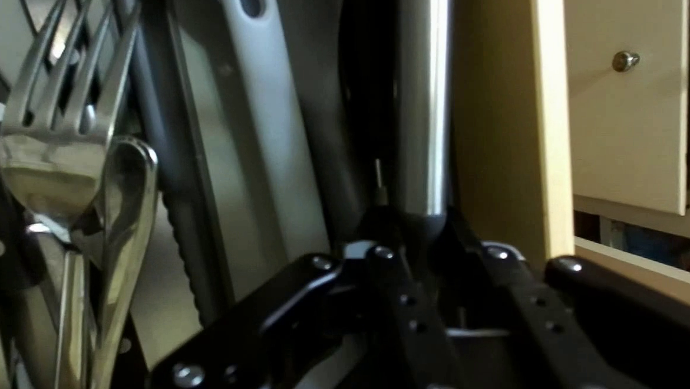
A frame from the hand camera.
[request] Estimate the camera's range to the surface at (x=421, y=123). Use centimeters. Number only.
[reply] 14.5
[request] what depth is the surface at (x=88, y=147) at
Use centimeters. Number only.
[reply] 14.0
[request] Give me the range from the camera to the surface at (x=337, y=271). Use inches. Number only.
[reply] 4.7
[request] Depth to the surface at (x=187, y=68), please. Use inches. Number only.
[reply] 7.4
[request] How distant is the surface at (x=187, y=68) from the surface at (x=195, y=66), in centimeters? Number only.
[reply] 0.4
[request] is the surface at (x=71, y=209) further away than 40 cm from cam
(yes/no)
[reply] no
